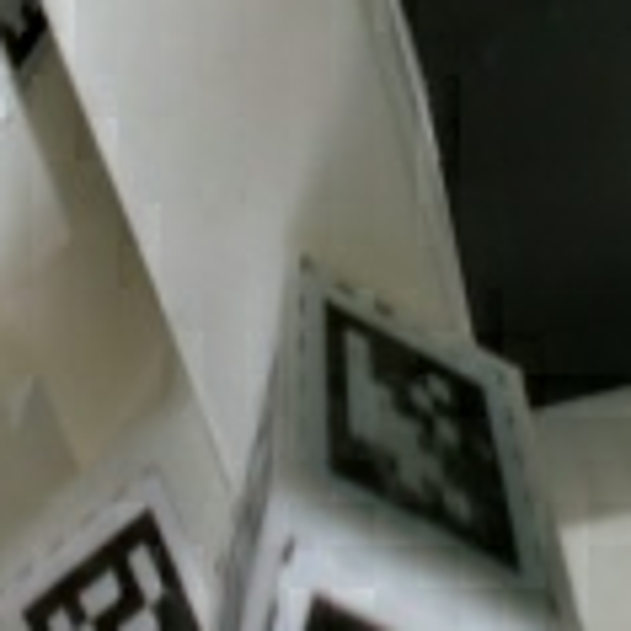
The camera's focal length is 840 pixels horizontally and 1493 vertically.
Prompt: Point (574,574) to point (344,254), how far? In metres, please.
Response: About 0.12 metres.

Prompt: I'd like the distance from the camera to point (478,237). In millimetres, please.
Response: 208 millimetres from the camera.

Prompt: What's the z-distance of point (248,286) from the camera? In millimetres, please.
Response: It's about 100 millimetres away.

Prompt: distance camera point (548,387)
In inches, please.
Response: That's 9 inches.

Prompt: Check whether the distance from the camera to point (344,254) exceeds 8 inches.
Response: No.

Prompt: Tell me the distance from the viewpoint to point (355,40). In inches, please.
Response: About 4 inches.

